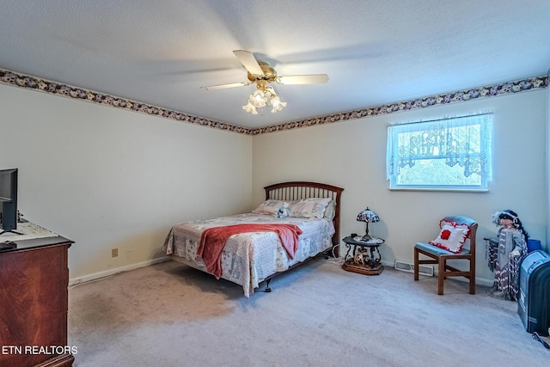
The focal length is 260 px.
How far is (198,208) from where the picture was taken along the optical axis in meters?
4.64

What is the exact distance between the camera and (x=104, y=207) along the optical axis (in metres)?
3.50

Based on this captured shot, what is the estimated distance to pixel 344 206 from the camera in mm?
4340

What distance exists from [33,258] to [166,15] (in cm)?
183

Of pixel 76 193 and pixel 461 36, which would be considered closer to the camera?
pixel 461 36

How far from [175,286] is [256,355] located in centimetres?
163

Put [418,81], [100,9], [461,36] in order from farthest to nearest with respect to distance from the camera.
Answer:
1. [418,81]
2. [461,36]
3. [100,9]

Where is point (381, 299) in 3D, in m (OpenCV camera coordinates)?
(1.15, 1.26, 2.79)

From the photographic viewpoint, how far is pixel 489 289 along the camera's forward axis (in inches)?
120

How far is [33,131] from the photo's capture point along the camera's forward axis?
2.94 meters

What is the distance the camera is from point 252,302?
271 centimetres

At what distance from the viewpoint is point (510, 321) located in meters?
2.34

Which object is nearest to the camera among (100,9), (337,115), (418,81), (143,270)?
(100,9)

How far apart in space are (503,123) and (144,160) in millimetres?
4792

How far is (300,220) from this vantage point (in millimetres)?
3975

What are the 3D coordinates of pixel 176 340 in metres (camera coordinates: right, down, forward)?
(-0.78, 1.25, 2.06)

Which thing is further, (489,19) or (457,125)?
(457,125)

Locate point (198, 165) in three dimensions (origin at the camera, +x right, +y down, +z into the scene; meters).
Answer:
(-1.38, -0.32, 4.64)

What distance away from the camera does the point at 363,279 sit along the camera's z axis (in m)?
3.37

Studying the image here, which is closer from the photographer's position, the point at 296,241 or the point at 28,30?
the point at 28,30

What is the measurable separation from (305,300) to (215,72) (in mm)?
2635

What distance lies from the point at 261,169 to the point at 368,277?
9.96ft

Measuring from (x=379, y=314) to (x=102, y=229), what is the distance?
354cm
